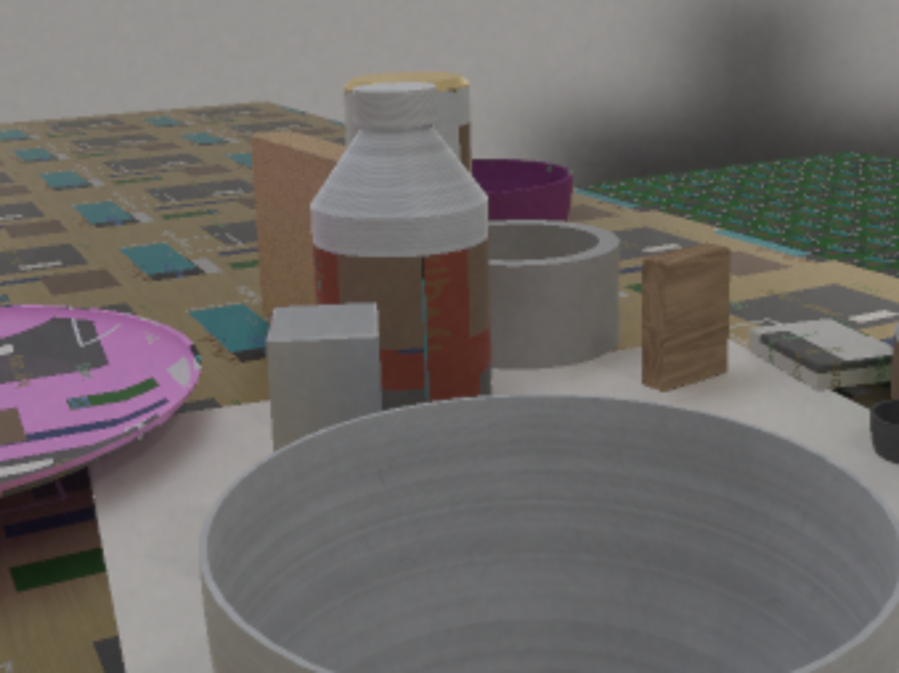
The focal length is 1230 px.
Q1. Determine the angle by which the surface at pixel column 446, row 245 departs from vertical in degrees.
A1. 1

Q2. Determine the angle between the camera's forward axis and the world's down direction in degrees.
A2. 73

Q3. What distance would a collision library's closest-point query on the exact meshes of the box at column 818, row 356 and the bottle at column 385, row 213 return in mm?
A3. 141

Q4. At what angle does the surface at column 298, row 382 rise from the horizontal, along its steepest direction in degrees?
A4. 90

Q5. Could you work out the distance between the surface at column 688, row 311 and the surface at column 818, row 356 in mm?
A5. 59

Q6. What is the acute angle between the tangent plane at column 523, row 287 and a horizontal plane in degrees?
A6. 90

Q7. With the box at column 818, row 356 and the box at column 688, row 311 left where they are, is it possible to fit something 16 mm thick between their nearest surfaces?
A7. yes

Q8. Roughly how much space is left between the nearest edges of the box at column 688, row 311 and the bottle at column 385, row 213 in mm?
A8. 80

